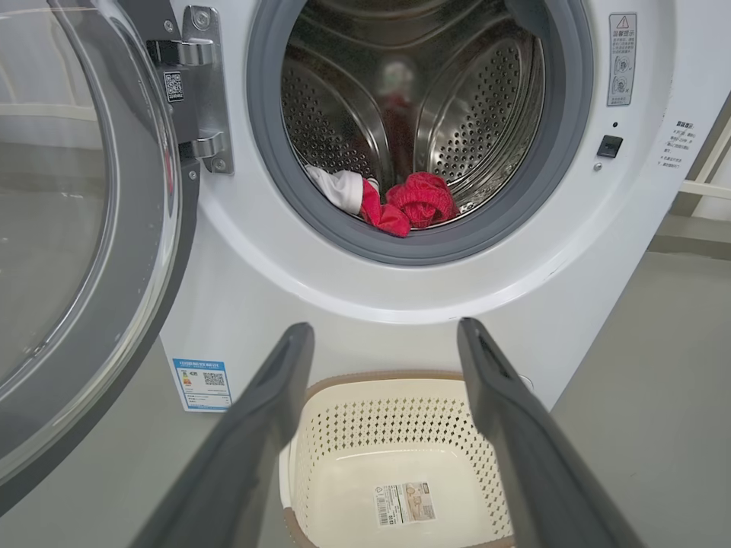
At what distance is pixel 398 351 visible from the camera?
0.500 m

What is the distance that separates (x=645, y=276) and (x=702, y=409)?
1.583 ft

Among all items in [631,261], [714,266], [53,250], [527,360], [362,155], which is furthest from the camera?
[714,266]

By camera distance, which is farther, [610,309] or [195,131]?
[610,309]

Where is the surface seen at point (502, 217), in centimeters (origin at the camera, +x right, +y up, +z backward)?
(15.1, 6.3, -40.7)

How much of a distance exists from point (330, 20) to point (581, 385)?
752 mm

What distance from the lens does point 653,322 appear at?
33.55 inches

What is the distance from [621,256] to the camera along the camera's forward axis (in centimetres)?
41.4

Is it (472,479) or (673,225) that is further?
(673,225)

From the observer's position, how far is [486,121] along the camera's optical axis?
65.6 centimetres

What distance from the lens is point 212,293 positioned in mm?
438

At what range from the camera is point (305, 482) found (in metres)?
0.480

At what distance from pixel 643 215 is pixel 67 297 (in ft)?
1.687

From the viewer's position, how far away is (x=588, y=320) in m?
0.474

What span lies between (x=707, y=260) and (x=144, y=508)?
1592mm

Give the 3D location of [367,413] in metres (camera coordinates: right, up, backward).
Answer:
(0.003, -0.196, -0.534)

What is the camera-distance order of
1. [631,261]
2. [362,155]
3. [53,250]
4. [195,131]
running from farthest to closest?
[362,155] → [631,261] → [195,131] → [53,250]

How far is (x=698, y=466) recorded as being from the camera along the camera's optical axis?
0.556 meters

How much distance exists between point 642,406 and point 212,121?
806 millimetres

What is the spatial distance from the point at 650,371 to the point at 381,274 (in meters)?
0.653

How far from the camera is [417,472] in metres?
0.532

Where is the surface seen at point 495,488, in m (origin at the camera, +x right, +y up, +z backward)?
(0.170, -0.283, -0.487)

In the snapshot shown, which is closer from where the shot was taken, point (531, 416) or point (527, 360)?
point (531, 416)
